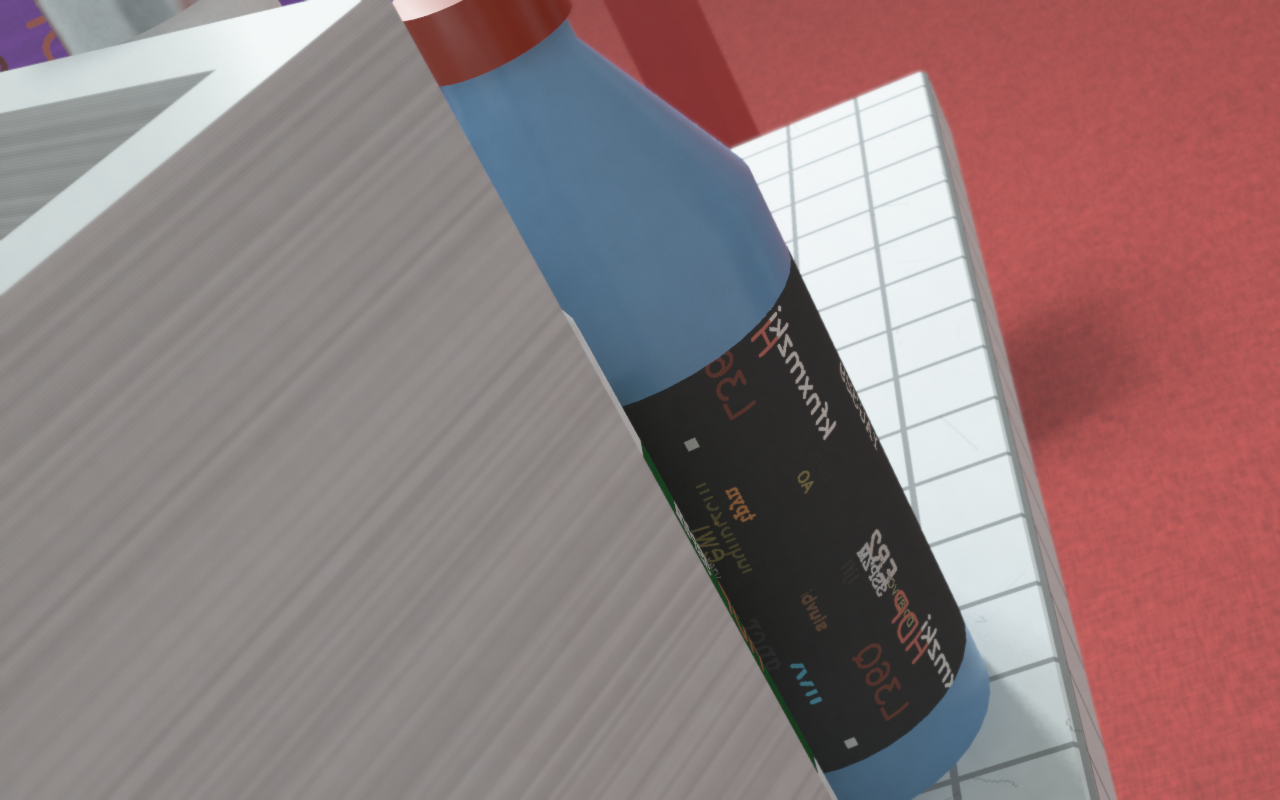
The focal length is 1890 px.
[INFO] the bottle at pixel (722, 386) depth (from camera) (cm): 34
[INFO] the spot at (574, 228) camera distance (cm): 33
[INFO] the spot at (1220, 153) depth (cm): 214
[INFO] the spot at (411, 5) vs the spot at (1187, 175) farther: spot at (1187, 175)
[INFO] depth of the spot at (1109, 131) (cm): 230
